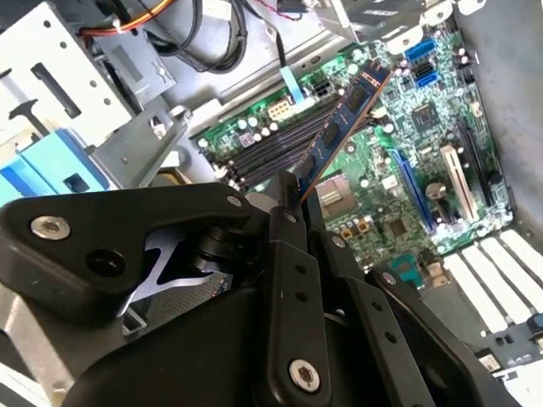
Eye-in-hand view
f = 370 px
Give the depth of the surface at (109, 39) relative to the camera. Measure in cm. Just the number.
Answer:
27.1
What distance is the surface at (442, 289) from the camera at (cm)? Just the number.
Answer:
37.5
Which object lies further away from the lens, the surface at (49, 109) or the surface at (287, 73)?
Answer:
surface at (287, 73)
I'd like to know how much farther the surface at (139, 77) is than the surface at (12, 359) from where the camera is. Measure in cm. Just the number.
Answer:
20.8
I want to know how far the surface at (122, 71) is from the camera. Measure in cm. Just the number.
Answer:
28.1
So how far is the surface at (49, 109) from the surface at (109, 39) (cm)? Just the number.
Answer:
10.6
